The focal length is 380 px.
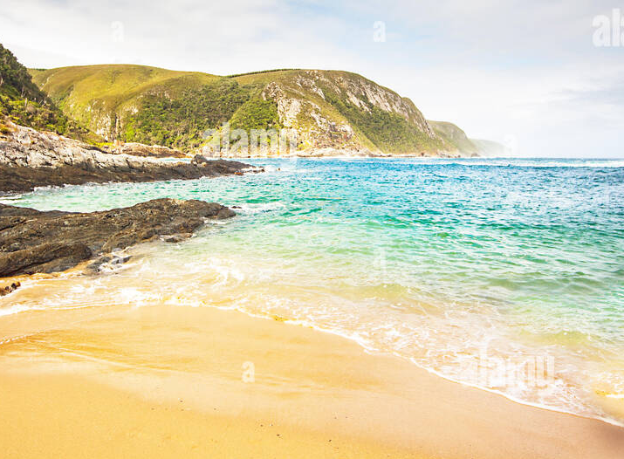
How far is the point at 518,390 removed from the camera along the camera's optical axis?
18.7 feet

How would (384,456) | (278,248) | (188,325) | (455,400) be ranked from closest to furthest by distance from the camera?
1. (384,456)
2. (455,400)
3. (188,325)
4. (278,248)

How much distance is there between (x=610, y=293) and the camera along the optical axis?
31.8 feet

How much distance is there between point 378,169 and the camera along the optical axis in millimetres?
72030

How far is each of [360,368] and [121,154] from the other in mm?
49052

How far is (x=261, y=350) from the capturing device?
6.17 meters

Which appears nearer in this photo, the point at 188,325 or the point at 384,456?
the point at 384,456

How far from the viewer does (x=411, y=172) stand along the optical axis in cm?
6413

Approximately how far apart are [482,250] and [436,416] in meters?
9.01

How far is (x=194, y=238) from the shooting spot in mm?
14015

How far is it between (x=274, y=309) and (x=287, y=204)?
16.1 m

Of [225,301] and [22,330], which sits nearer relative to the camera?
[22,330]

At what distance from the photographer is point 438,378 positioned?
5873mm

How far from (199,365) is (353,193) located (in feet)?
86.0

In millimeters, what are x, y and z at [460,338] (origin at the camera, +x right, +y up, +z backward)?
(2341, -1738, -7176)

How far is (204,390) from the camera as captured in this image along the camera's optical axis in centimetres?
482

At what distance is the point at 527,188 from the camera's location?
122 ft

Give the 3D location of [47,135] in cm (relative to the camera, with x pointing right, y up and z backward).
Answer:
(-2796, 982, -3542)

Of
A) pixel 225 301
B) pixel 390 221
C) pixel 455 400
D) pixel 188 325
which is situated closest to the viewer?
pixel 455 400

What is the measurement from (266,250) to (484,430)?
860cm

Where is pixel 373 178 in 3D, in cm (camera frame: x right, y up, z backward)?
(693, 668, -4924)

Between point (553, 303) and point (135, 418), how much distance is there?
830cm

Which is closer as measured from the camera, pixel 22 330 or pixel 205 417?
pixel 205 417
